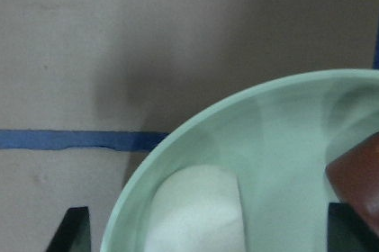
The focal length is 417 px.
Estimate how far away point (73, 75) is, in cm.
18.5
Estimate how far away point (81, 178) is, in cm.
19.8
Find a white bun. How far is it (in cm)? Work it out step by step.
Position in the image: (193, 230)
Opposite edges: (147, 224), (243, 224)
Apparent span = 243 − 147 = 96 px
True span ≈ 3.7 cm
Distance from the camera = focal length × true span ÷ apparent span = 417 × 3.7 ÷ 96 = 16.1 cm
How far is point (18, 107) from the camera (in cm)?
18.9
